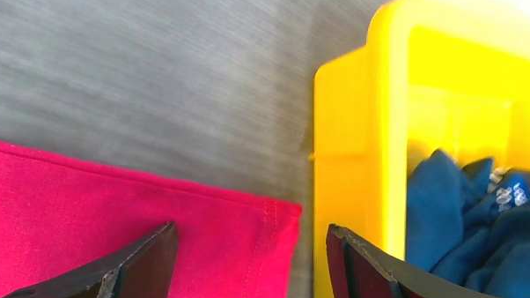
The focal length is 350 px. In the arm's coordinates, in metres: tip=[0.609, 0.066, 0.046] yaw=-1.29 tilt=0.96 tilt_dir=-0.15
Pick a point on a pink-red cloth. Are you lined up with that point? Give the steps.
Pink-red cloth: at (53, 212)
Spot straight below the gripper: (230, 229)
Gap right in the picture ≈ -0.074 m
Gap up in the picture ≈ 0.011 m
Picture right, in the arm's axes = (cos(yaw), sin(yaw)) = (cos(-1.29), sin(-1.29)) = (0.277, -0.961)
Picture up, in the arm's axes = (-sin(yaw), cos(yaw)) = (0.961, 0.277)
Move = gap right × picture right + gap up × picture up = -0.074 × (0.277, -0.961) + 0.011 × (0.961, 0.277) = (-0.010, 0.074) m
Target = tip + move = (0.609, 0.066) + (-0.010, 0.074) = (0.599, 0.140) m
Length of the move = √((-0.010)² + 0.074²) = 0.075 m
Lined up (within 0.02 m)? 0.075 ≥ 0.02, so no
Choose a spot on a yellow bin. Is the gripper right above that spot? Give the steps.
Yellow bin: at (442, 76)
Spot straight below the gripper: (230, 229)
Gap right in the picture ≈ 0.134 m
Gap up in the picture ≈ 0.088 m
Picture right, in the arm's axes = (cos(yaw), sin(yaw)) = (cos(-1.29), sin(-1.29)) = (0.277, -0.961)
Picture up, in the arm's axes = (-sin(yaw), cos(yaw)) = (0.961, 0.277)
Move = gap right × picture right + gap up × picture up = 0.134 × (0.277, -0.961) + 0.088 × (0.961, 0.277) = (0.122, -0.104) m
Target = tip + move = (0.609, 0.066) + (0.122, -0.104) = (0.731, -0.038) m
Length of the move = √(0.122² + (-0.104)²) = 0.160 m
Lined up (within 0.02 m)? 0.160 ≥ 0.02, so no
